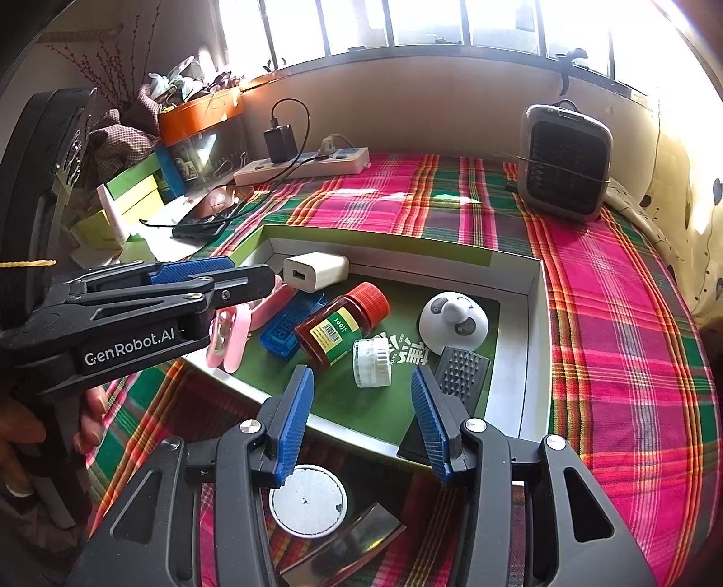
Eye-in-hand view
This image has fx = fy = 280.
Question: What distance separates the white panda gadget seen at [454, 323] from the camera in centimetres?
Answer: About 15.7 cm.

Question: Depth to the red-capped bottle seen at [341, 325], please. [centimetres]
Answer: About 15.7 cm.

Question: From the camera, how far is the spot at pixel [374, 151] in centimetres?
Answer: About 51.0 cm.

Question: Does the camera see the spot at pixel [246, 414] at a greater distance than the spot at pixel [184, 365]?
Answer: No.

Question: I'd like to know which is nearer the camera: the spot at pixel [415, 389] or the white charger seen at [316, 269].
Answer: The spot at pixel [415, 389].

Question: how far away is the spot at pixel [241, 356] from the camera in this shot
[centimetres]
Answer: About 17.8 cm.

